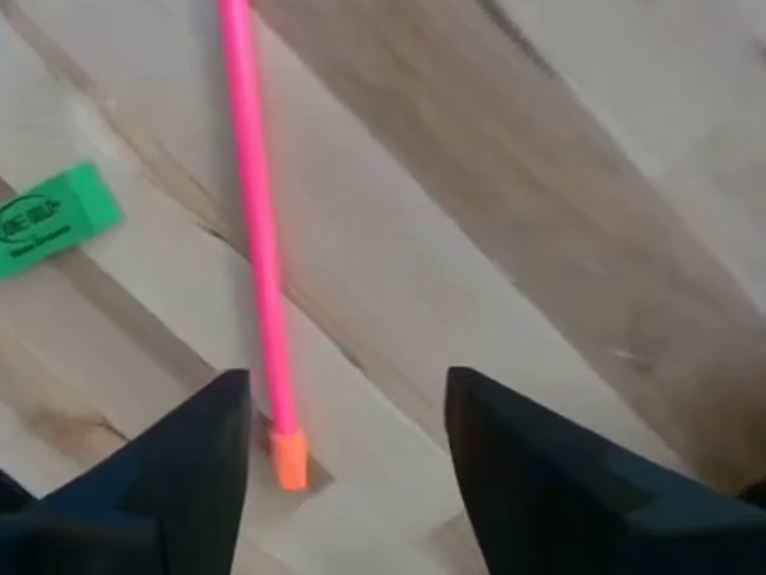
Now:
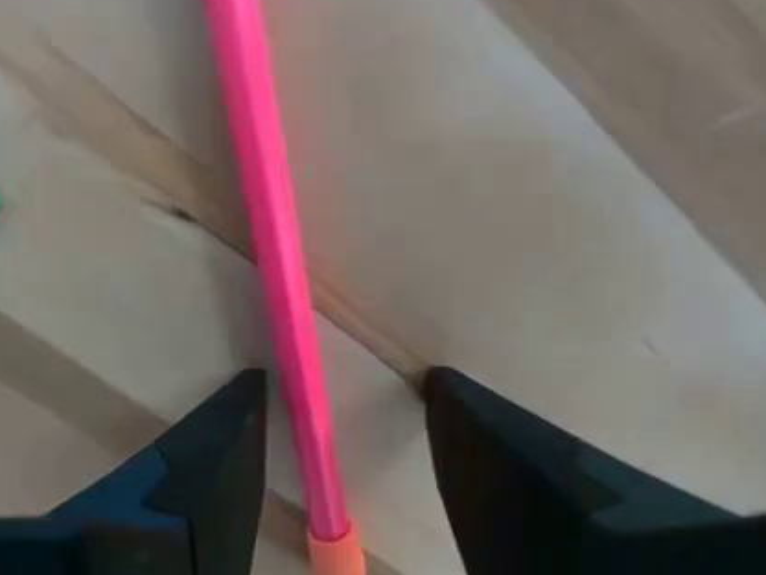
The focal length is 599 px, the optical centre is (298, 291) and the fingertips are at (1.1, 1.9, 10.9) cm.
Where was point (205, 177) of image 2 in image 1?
[230, 216]
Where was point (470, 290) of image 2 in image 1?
[376, 296]
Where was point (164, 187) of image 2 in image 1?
[208, 219]
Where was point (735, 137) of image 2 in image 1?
[513, 217]
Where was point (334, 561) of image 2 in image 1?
[285, 448]
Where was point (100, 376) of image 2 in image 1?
[168, 327]
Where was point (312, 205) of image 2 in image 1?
[286, 237]
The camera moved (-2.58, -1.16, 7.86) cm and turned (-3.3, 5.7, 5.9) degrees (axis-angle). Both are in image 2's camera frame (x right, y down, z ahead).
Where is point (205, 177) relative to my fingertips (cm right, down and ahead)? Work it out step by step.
Match in image 1: (230, 216)
Lens distortion: small
With the camera's turn undone = (230, 216) rotated by (3.3, -5.7, -5.9) degrees = (159, 190)
Disparity in x = 159 - 205 = -46 px
Pixels from centre = 159 - 298 = -139 px
Depth = (focal length × move right - pixels from centre × move ahead) / disparity = (599 × (-2.58) - (-139) × 7.86) / (-46) = (-1545.42 - (-1092.54)) / (-46) = -452.88 / (-46) = 9.8 cm
Right of the camera = (x - centre x) × depth / focal length = (205 - 298) × 9.8 / 599 = -1.5 cm
Down from the camera = (y - centre y) × depth / focal length = (177 - 291) × 9.8 / 599 = -1.9 cm
Offset = (right, down, depth) - fingertips = (-1.5, -1.9, 9.8) - (1.1, 1.9, 10.9) = (-2.6, -3.8, -1.1) cm
Between the fingers? no
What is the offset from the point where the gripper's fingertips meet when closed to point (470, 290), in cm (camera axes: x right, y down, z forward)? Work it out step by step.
Match in image 1: (376, 296)
Lens distortion: small
With the camera's turn undone = (376, 296) rotated by (3.3, -5.7, -5.9) degrees = (314, 257)
Disparity in x = 314 - 470 = -156 px
Pixels from centre = 314 - 298 = 16 px
Depth = (focal length × move right - pixels from centre × move ahead) / disparity = (599 × (-2.58) - 16 × 7.86) / (-156) = (-1545.42 - 125.76) / (-156) = -1671.18 / (-156) = 10.7 cm
Right of the camera = (x - centre x) × depth / focal length = (470 - 298) × 10.7 / 599 = 3.1 cm
Down from the camera = (y - centre y) × depth / focal length = (290 - 291) × 10.7 / 599 = 0.0 cm
Offset = (right, down, depth) - fingertips = (3.1, 0.0, 10.7) - (1.1, 1.9, 10.9) = (2.0, -1.9, -0.2) cm
Between the fingers? maybe
